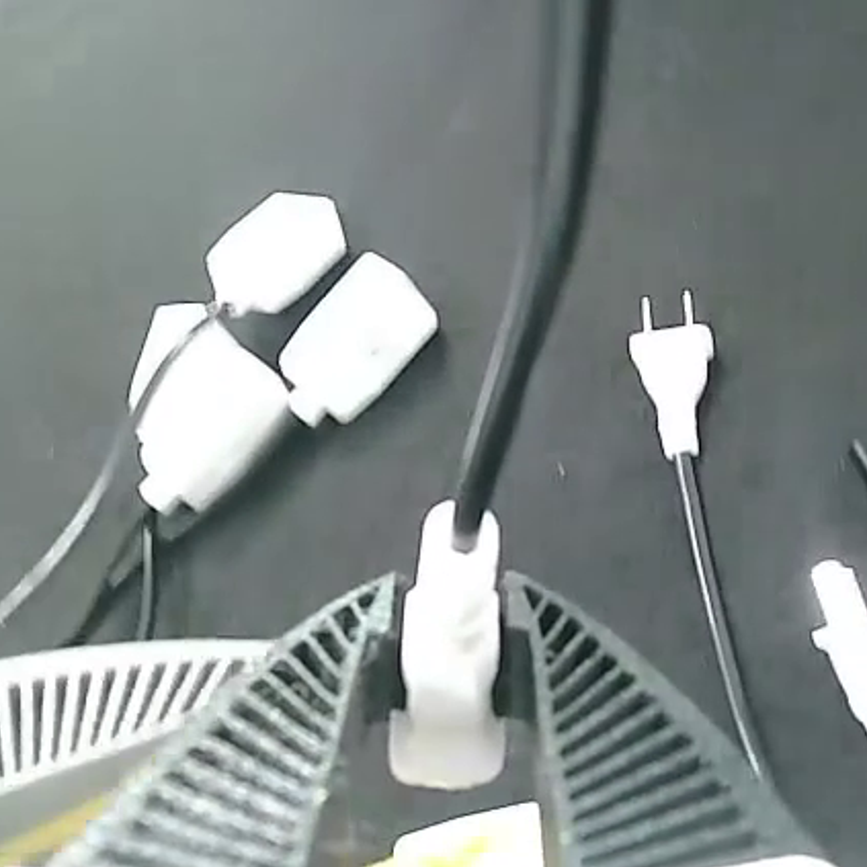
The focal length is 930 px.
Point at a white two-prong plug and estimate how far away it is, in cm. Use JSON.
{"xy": [447, 687], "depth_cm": 11.9}
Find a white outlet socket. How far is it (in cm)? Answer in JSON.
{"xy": [474, 863], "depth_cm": 13.3}
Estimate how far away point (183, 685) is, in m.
0.15
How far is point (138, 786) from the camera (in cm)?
8.9
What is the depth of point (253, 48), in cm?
44.6
